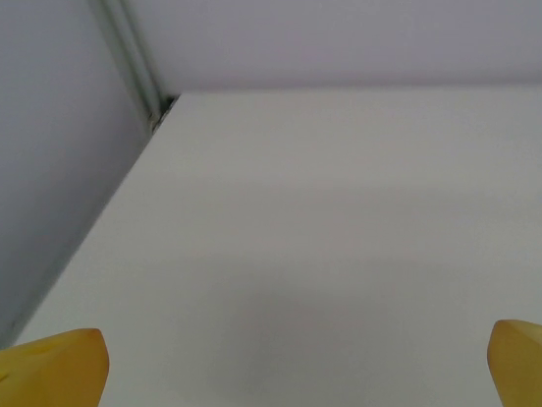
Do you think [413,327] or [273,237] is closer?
[413,327]

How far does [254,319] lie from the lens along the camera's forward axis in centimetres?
25.8

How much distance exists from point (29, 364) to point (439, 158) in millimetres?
351

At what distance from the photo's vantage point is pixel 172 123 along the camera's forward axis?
0.446 meters

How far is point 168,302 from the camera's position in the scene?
27.5 cm

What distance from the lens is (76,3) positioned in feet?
1.436

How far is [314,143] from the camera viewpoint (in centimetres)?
38.9

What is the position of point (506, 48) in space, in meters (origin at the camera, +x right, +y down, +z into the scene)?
(0.275, -0.180, 0.437)

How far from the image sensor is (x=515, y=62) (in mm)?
445

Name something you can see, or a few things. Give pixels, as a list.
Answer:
- enclosure (158, 115)

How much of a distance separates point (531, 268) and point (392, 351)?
0.120m

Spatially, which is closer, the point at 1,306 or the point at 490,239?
the point at 490,239

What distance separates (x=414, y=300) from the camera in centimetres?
25.4

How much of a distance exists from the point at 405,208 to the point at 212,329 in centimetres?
17.8

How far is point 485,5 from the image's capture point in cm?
41.1

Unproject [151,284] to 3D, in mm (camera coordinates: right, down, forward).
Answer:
(-88, 60, 288)

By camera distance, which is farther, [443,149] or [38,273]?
[38,273]

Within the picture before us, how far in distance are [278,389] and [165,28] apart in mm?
451
